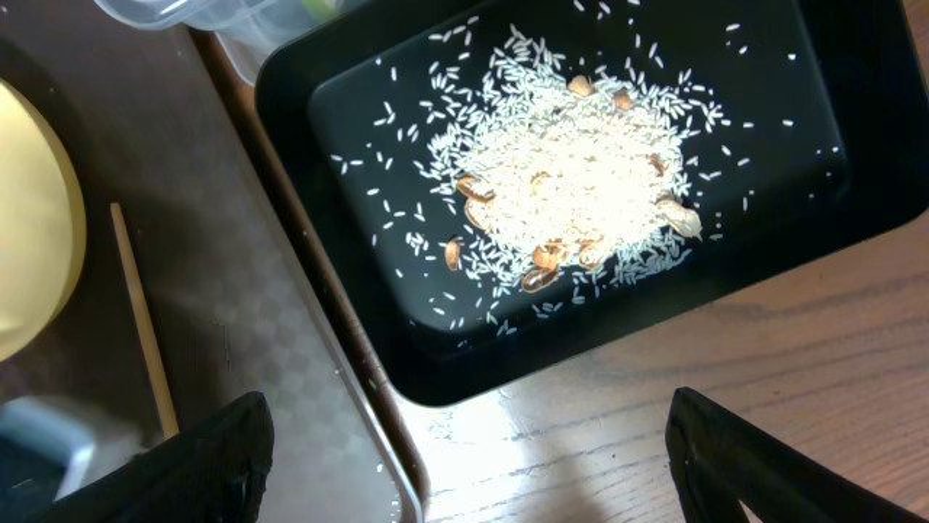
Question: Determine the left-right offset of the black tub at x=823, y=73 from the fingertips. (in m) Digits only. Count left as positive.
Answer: -0.181

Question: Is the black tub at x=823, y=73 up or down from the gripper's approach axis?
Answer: up

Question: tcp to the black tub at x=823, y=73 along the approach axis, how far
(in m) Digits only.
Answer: 0.181

